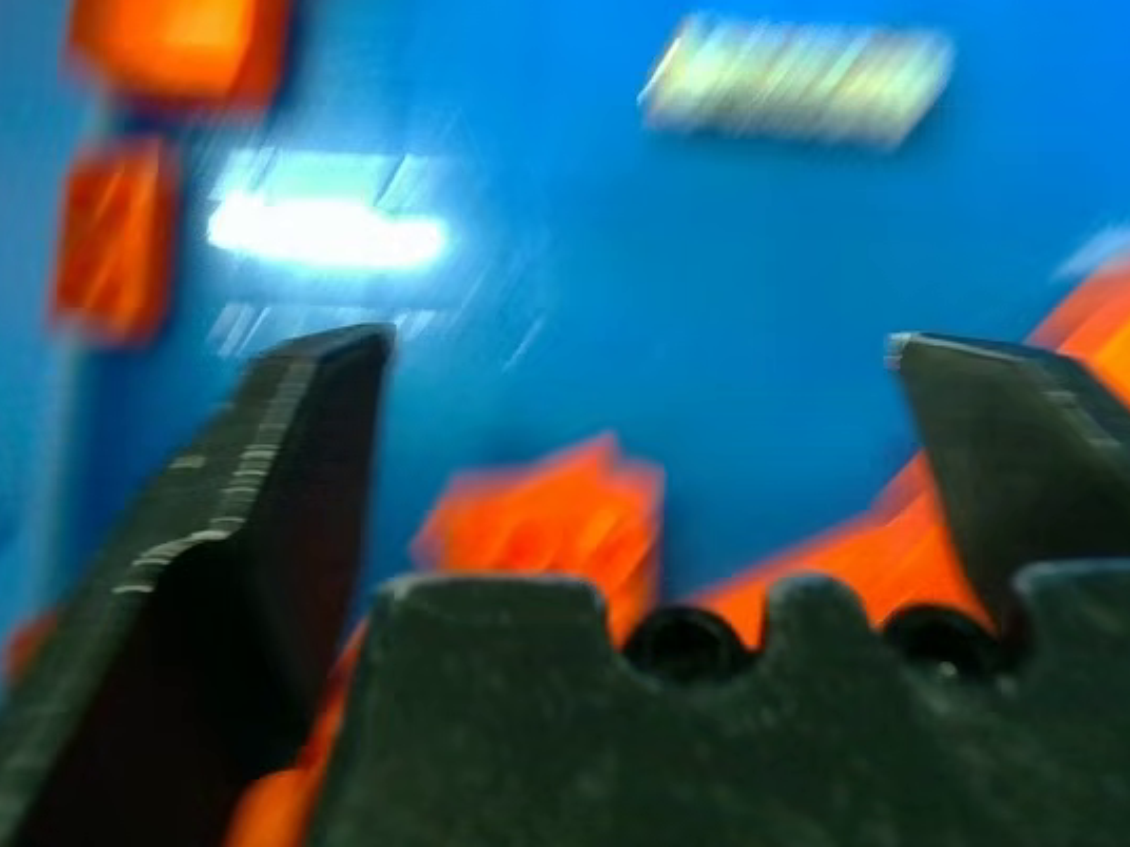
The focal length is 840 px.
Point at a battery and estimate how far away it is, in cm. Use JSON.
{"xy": [819, 83], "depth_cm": 14.0}
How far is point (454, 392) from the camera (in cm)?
13.8
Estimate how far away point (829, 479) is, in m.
0.136
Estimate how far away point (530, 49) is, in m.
0.150
